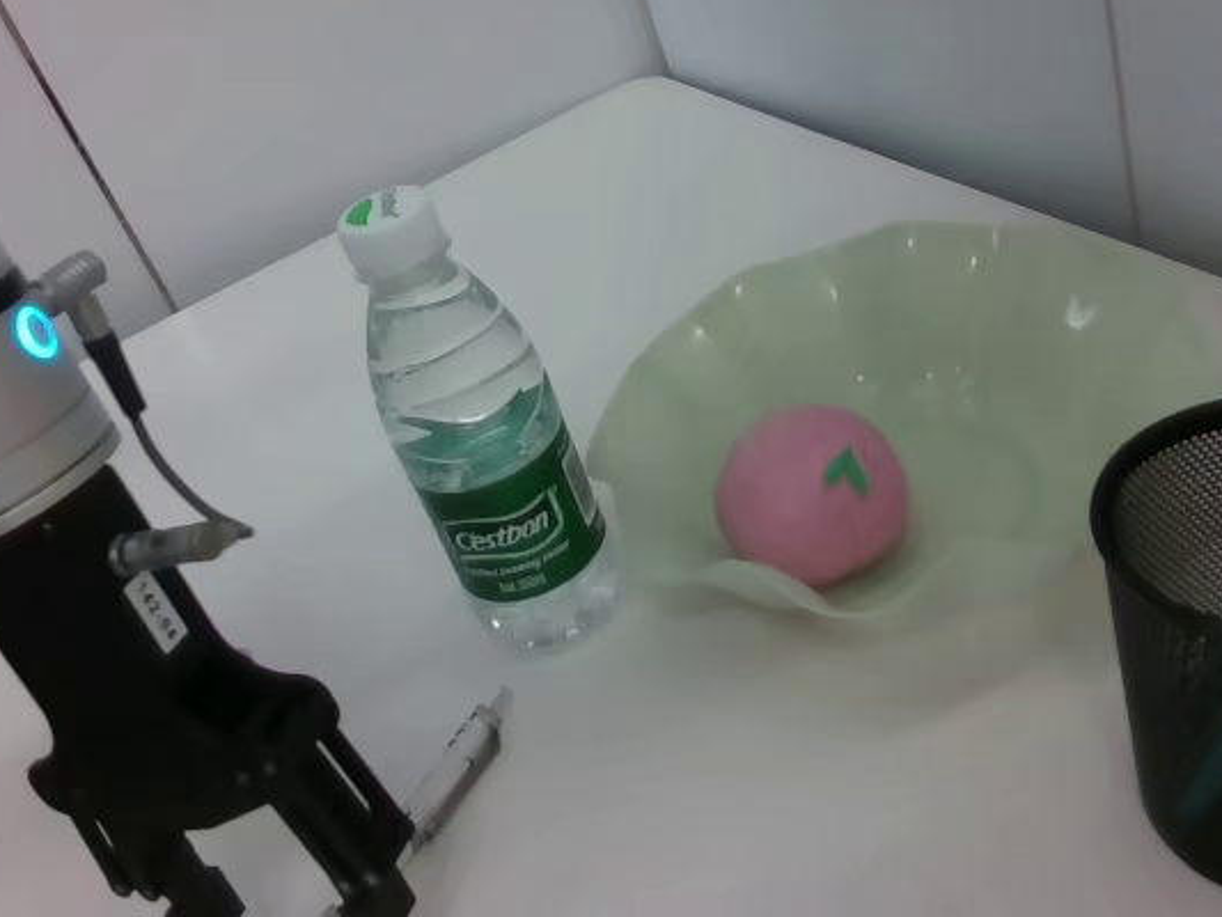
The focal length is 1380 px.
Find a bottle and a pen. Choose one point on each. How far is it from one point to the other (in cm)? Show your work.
Bottle: at (478, 439), depth ≈ 46.5 cm
Pen: at (457, 766), depth ≈ 47.2 cm
Offset across the image ≈ 11.2 cm
Depth offset = 47.2 − 46.5 = 0.7 cm
Straight-line distance = √(offset across the image² + depth offset²) = √(11.2² + 0.7²) = 11.2 cm
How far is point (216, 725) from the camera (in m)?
0.37
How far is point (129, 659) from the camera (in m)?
0.37
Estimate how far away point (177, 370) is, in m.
0.81
